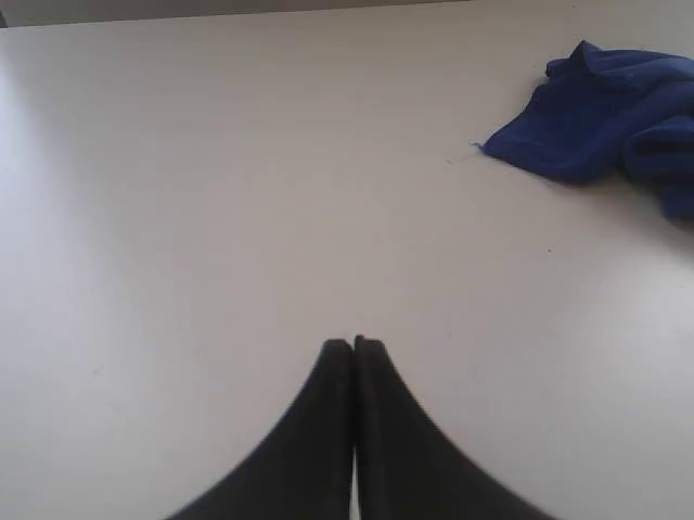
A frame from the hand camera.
Report the point-to-point distance between the blue towel @ <607, 120> and point <236, 164>. 27.8 cm
How far is point <142, 117> from point <552, 190>? 33.1 cm
Tell me how far into the scene the blue towel @ <607, 120> sits, measured from the camera. 40.2 cm
Roughly how much farther back than point <112, 324> is point <236, 164>? 12.0 cm
How far is point <654, 386> to point <560, 234>? 11.1 cm
